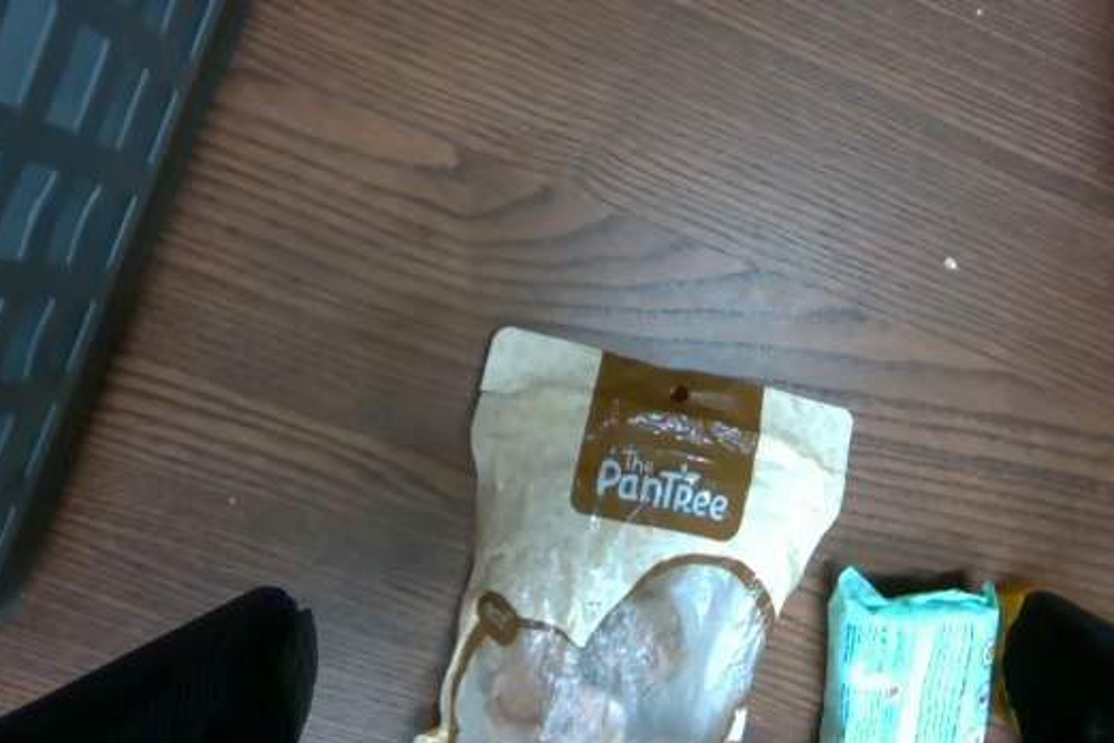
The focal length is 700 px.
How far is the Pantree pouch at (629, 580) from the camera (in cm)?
28.9
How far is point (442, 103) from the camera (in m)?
0.28
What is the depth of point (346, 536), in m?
0.28
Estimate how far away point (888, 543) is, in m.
0.32
